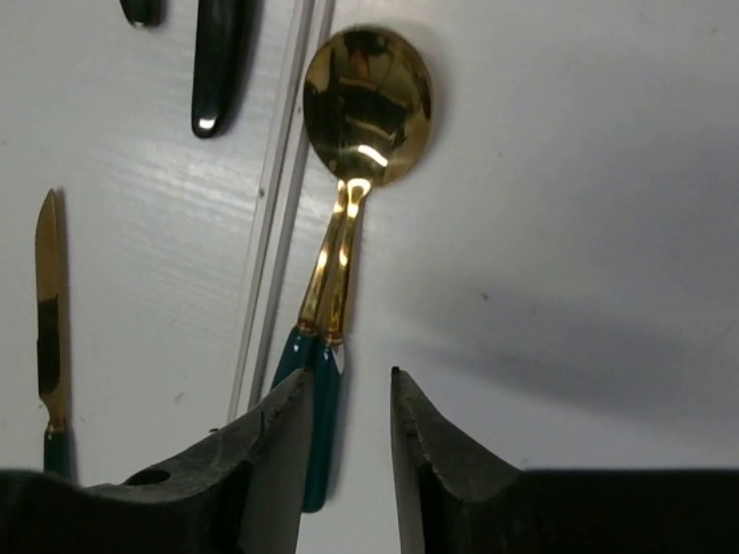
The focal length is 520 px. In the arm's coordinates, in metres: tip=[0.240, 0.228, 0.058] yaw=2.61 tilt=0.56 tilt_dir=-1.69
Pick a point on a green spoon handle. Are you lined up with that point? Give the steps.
Green spoon handle: pixel (326, 365)
Where the gripper would land: (386, 324)
Offset right in the picture ≈ -0.022 m
Offset up in the picture ≈ -0.016 m
Picture right, in the arm's axes = (cos(yaw), sin(yaw)) = (cos(2.61), sin(2.61)) = (-0.862, 0.507)
Picture up, in the arm's axes = (-sin(yaw), cos(yaw)) = (-0.507, -0.862)
Move = offset right * picture right + offset up * picture up = -0.022 * (-0.862, 0.507) + (-0.016) * (-0.507, -0.862) = (0.027, 0.003) m
Goal = tip + move = (0.240, 0.228) + (0.027, 0.003) = (0.267, 0.231) m
Distance to move = sqrt(0.027^2 + 0.003^2) = 0.027 m
Lined up (within 0.02 m)? 0.027 >= 0.02, so no
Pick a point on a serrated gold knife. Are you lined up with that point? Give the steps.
Serrated gold knife: pixel (52, 286)
Where the gripper would land: (386, 324)
Offset right in the picture ≈ -0.142 m
Offset up in the picture ≈ 0.006 m
Picture right, in the arm's axes = (cos(yaw), sin(yaw)) = (cos(2.61), sin(2.61)) = (-0.862, 0.507)
Picture up, in the arm's axes = (-sin(yaw), cos(yaw)) = (-0.507, -0.862)
Move = offset right * picture right + offset up * picture up = -0.142 * (-0.862, 0.507) + 0.006 * (-0.507, -0.862) = (0.119, -0.077) m
Goal = tip + move = (0.240, 0.228) + (0.119, -0.077) = (0.359, 0.151) m
Distance to move = sqrt(0.119^2 + (-0.077)^2) = 0.142 m
Lined up (within 0.02 m)? 0.142 >= 0.02, so no
